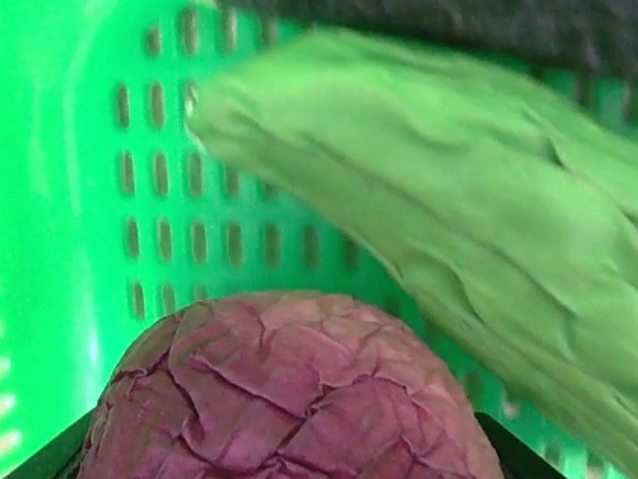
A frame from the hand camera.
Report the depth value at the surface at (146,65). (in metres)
0.094 m
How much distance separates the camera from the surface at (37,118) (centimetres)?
9.6 cm
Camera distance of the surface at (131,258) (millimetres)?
104 mm
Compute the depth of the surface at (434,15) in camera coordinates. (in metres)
0.066 m
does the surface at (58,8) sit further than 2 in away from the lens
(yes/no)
Yes
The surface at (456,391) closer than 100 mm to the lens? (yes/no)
Yes
